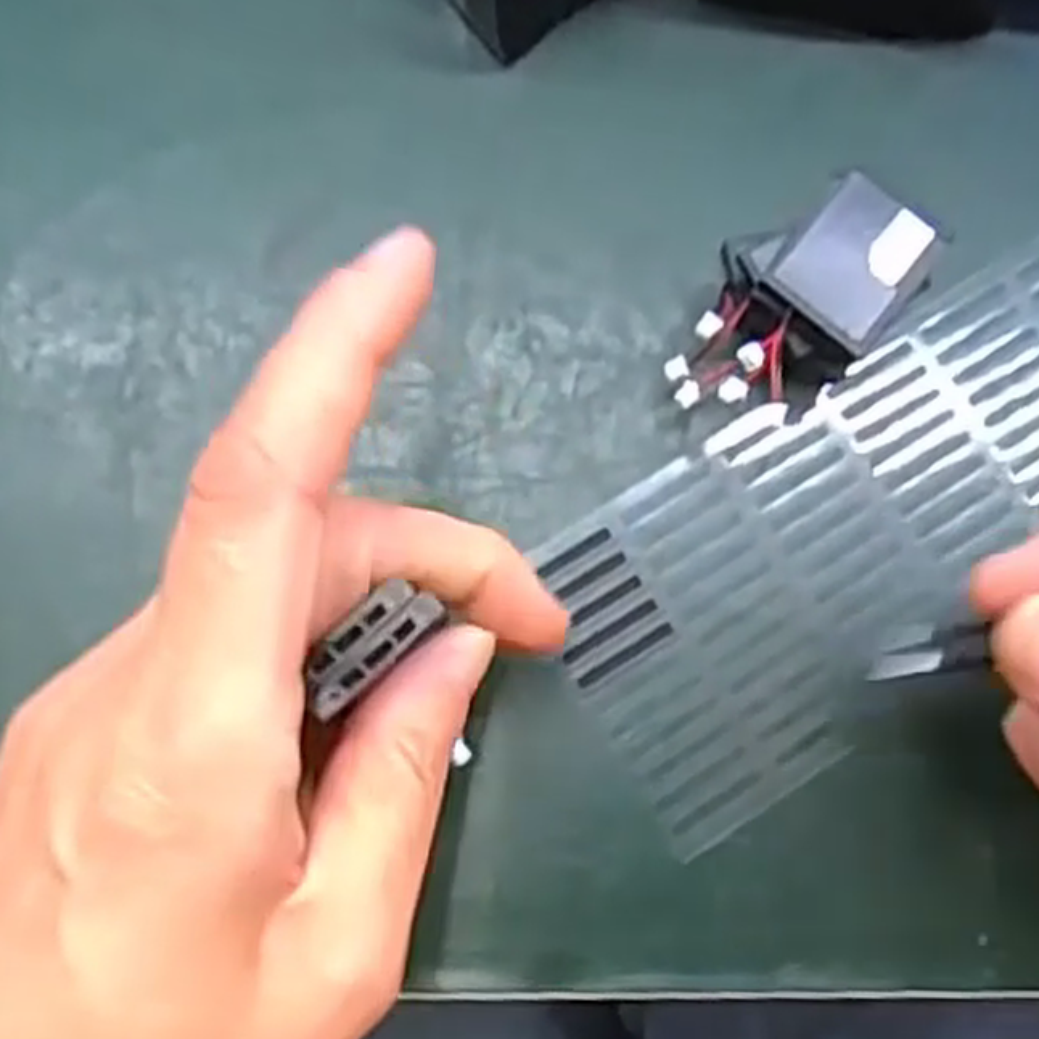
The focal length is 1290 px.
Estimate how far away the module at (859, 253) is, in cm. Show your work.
Edges: (904, 205), (807, 321)
Physical span ≈ 3.1 cm
Span in pixels = sqrt((904 - 807)^2 + (321 - 205)^2) = 151 px
Distance = focal length * physical span / span in pixels = 1290 * 3.1 / 151 = 26.5 cm
